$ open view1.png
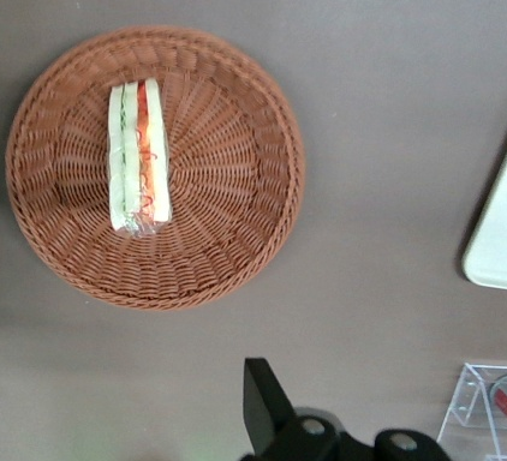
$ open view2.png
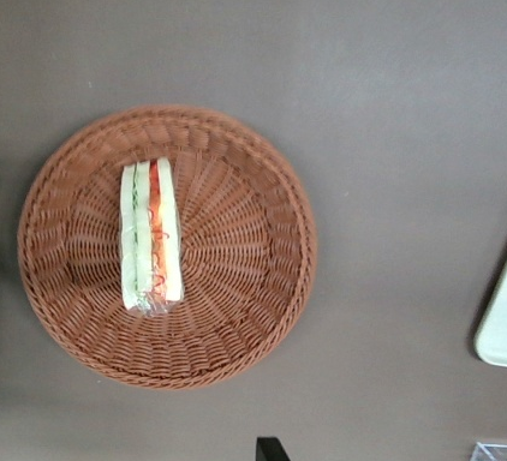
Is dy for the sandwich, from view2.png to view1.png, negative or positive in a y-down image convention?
negative
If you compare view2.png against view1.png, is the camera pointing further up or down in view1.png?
down
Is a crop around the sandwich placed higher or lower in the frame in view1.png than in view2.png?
higher
